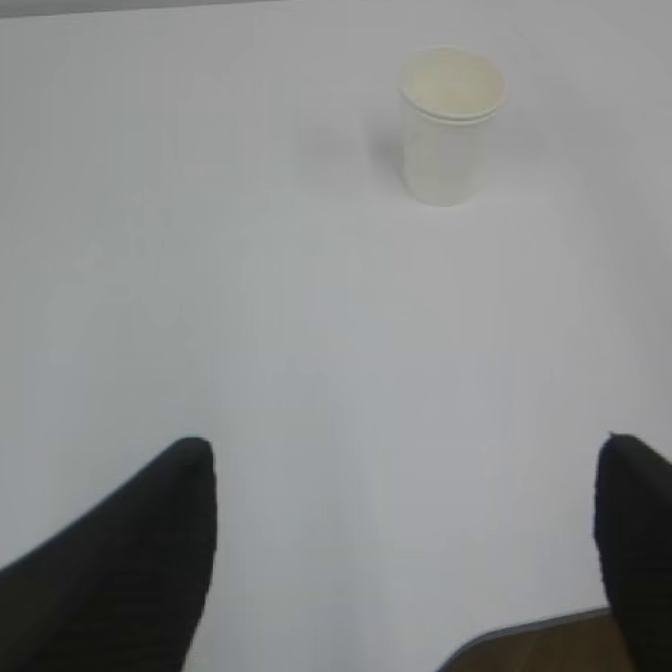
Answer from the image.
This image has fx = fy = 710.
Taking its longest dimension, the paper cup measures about 10.2 centimetres.
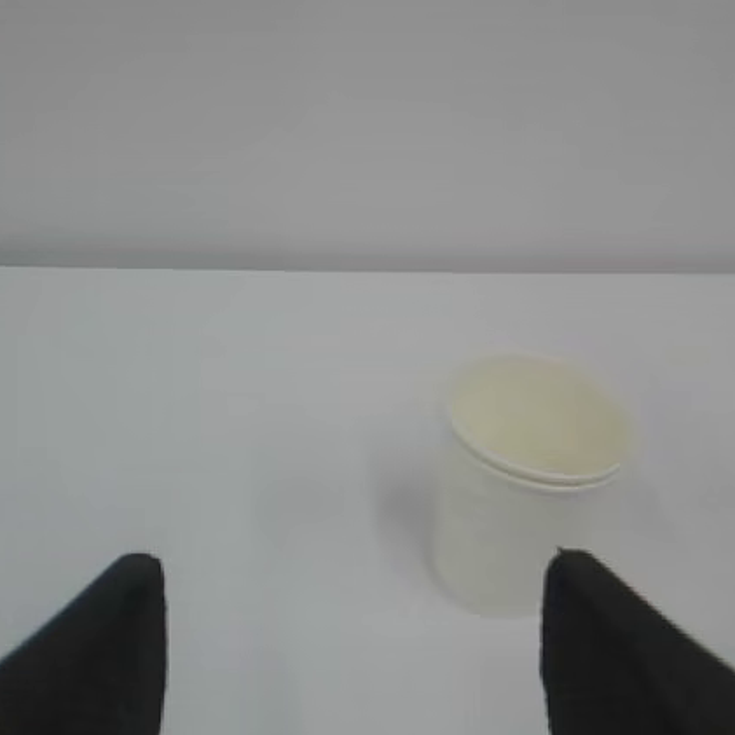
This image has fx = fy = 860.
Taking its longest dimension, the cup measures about 9.8 centimetres.
